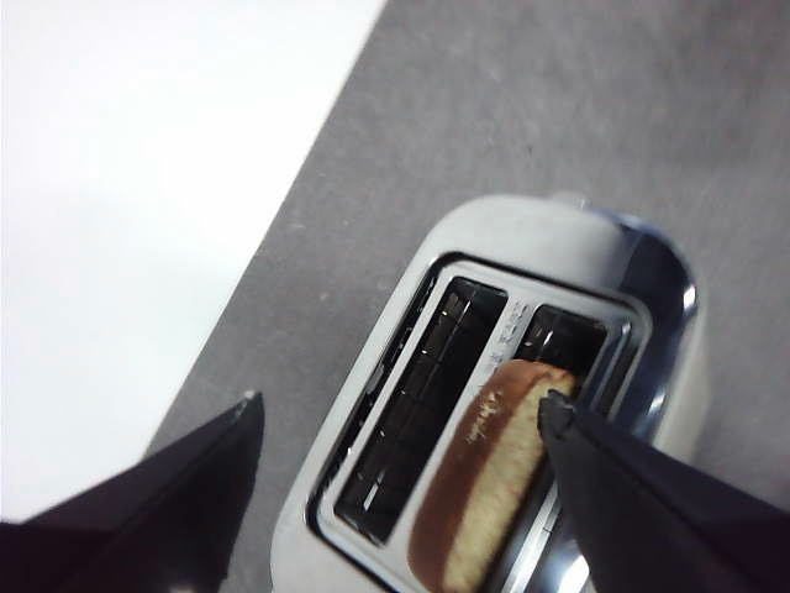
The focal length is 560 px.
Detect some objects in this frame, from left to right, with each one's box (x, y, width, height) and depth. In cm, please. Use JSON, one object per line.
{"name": "silver toaster", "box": [270, 196, 439, 397], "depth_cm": 26.7}
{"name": "bread slice", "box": [409, 360, 165, 233], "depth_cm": 24.3}

